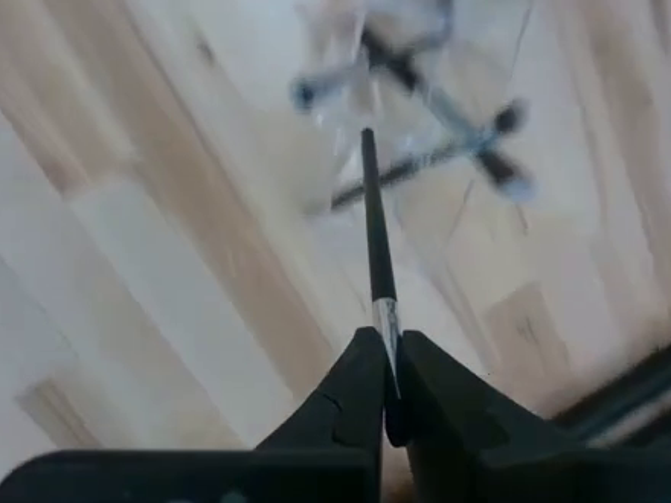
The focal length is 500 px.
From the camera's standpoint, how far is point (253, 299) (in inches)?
11.47

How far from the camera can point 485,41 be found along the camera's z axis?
28.4 centimetres

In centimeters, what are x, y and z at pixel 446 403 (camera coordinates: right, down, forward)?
(1.6, 2.2, 7.0)

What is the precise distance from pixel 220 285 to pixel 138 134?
9.2 cm

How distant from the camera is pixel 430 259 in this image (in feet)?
1.008

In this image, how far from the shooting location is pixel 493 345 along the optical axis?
1.082 feet

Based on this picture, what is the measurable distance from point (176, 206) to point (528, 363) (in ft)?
0.828

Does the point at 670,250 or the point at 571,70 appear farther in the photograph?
the point at 670,250

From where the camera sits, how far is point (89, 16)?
24.5 cm

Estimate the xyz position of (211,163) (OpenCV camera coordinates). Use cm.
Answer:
(-6.8, -4.8, 27.1)

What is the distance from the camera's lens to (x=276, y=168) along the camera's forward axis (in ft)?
0.910

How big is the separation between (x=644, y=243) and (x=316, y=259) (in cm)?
22.9

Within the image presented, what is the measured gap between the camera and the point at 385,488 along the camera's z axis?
33.7 cm

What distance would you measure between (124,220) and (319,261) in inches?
4.33

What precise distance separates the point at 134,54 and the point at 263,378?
7.64 inches

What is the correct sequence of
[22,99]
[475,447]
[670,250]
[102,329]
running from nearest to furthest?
1. [475,447]
2. [22,99]
3. [102,329]
4. [670,250]

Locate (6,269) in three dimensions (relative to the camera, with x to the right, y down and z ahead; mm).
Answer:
(-174, 9, 262)

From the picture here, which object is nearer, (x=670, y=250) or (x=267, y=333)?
(x=267, y=333)

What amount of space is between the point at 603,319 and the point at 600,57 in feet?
0.573

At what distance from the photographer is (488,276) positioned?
31.8cm

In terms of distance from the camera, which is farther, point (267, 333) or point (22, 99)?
point (267, 333)

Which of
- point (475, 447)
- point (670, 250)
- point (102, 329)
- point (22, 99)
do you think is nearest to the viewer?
point (475, 447)

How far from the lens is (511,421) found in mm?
65
